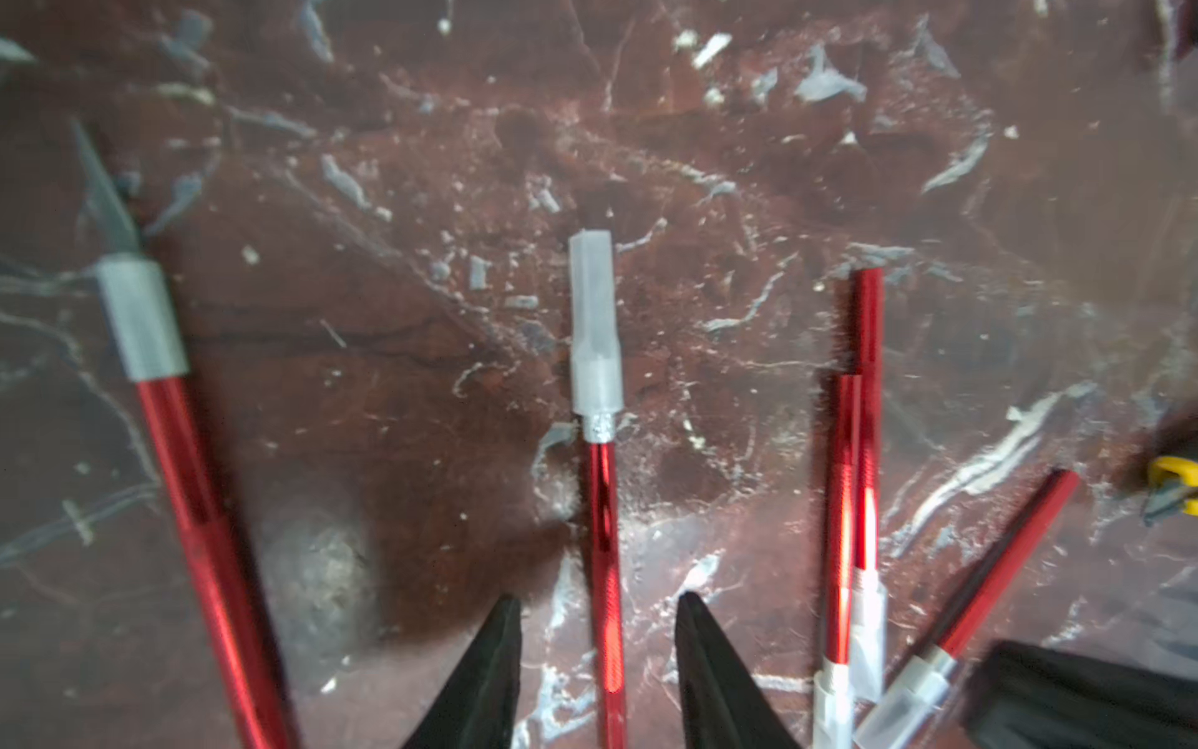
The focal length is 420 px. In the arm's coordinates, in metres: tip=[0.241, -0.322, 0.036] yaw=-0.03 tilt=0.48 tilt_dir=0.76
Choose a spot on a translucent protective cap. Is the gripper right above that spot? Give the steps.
Translucent protective cap: pixel (867, 625)
Spot straight below the gripper: (569, 558)
Error right in the picture ≈ 0.104 m
Error up in the picture ≈ -0.038 m
Picture right, in the arm's axes = (cos(yaw), sin(yaw)) = (cos(-0.03), sin(-0.03)) = (1.000, -0.030)
Picture up, in the arm's axes = (-sin(yaw), cos(yaw)) = (0.030, 1.000)
Move = error right * picture right + error up * picture up = 0.104 * (1.000, -0.030) + (-0.038) * (0.030, 1.000) = (0.103, -0.041) m
New position = tip + move = (0.241, -0.322) + (0.103, -0.041) = (0.344, -0.363) m
Length of the move = sqrt(0.103^2 + (-0.041)^2) = 0.111 m
Lined up (within 0.02 m)? 0.111 >= 0.02, so no
